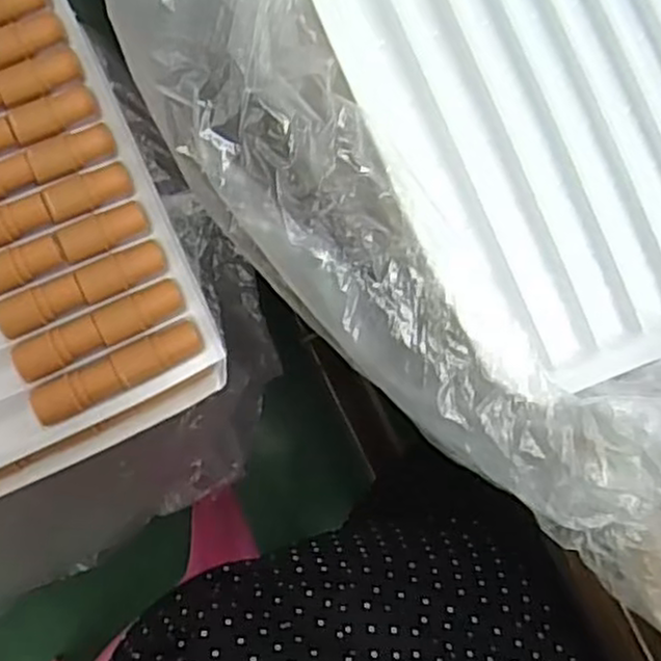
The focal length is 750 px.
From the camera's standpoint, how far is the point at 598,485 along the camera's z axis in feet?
1.100

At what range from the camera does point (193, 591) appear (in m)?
0.488

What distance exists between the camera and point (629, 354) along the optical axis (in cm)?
37.5

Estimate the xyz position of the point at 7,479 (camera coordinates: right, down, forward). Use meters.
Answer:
(-0.219, 0.101, 0.487)

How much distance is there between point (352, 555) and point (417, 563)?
42mm

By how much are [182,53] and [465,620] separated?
0.362 m

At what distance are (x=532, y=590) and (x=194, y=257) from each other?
33.2 cm

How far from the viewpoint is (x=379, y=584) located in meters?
0.476

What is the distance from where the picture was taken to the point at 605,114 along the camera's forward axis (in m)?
0.407

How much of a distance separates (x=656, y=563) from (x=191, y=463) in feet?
1.397

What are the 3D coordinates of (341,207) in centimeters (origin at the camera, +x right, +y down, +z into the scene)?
(0.3, -5.3, 32.1)

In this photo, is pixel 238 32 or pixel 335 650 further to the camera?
pixel 335 650

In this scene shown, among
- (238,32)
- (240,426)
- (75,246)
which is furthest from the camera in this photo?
(240,426)

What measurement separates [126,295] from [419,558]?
25.8 cm

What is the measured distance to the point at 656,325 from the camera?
15.30 inches

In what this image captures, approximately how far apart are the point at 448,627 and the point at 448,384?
0.697 feet

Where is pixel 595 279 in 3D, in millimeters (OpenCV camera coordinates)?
(128, -26, 388)

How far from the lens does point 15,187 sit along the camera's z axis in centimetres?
46.8

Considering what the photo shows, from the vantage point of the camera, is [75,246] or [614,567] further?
[75,246]

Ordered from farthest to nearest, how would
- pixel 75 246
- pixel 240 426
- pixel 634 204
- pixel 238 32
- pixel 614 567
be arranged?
pixel 240 426 > pixel 75 246 > pixel 634 204 > pixel 614 567 > pixel 238 32

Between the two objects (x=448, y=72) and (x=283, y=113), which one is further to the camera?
(x=448, y=72)

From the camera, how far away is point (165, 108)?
330 mm

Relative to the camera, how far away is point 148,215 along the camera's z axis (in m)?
0.496
